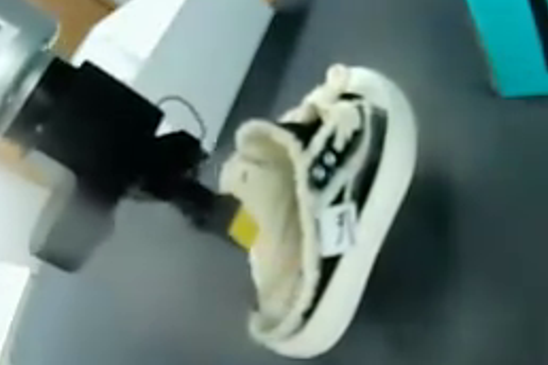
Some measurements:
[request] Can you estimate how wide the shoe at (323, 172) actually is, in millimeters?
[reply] 136 mm.
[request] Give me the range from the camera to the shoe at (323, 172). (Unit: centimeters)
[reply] 30.9 cm.
